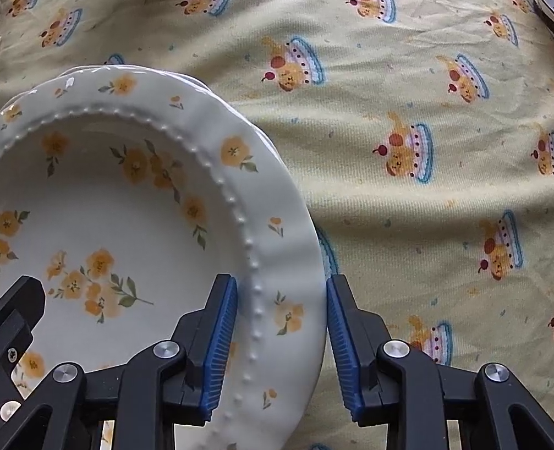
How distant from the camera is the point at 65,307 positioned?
138 mm

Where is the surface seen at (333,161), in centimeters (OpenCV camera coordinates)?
(2.9, -3.2, 17.0)

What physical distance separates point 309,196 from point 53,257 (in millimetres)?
132

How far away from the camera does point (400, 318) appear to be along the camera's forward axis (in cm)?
15.9

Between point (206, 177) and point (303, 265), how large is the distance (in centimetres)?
4.9

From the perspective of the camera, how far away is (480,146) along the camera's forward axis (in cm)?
17.7

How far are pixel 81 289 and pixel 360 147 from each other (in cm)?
15.8

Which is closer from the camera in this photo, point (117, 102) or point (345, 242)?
point (117, 102)

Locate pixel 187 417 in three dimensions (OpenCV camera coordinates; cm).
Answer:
(-2.1, 4.6, 7.0)

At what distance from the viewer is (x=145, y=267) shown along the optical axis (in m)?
0.142

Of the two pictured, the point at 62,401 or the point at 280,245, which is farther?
the point at 280,245

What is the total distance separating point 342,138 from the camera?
17.2 cm

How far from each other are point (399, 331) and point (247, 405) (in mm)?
87

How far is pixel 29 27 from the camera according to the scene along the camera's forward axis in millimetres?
184

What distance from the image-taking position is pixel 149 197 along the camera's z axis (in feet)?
0.470

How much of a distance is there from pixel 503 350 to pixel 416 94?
16.2 centimetres

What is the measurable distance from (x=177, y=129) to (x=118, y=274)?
71 mm

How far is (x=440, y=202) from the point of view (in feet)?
0.552

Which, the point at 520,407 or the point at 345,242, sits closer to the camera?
the point at 520,407

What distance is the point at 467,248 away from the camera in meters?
0.166

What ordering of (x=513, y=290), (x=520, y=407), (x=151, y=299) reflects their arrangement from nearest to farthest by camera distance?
(x=520, y=407)
(x=151, y=299)
(x=513, y=290)

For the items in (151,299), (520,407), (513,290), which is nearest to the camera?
(520,407)

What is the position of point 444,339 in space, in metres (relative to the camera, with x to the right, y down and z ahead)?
(0.088, 0.062, 0.157)
